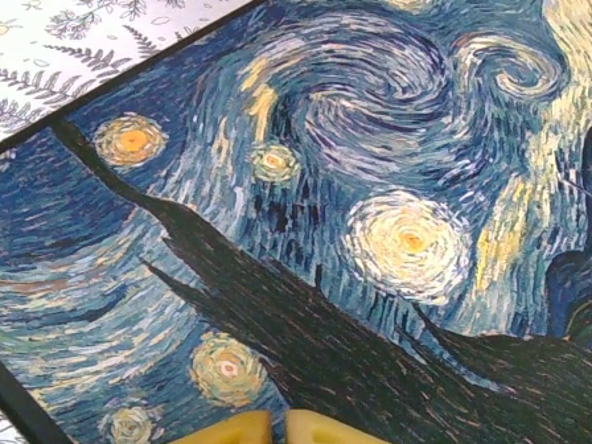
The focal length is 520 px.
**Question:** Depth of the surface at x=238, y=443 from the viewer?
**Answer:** Around 3.0 inches

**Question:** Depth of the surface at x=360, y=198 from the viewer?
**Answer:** Around 5.2 inches

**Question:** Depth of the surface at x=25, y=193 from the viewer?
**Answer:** Around 4.6 inches

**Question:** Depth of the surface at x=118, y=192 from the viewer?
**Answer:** Around 4.7 inches

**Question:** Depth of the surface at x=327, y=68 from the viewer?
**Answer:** Around 6.1 inches

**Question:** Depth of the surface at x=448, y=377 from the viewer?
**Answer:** Around 4.3 inches

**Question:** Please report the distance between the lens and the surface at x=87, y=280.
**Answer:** Around 4.2 inches

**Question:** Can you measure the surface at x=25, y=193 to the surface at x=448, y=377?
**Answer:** Around 4.1 inches

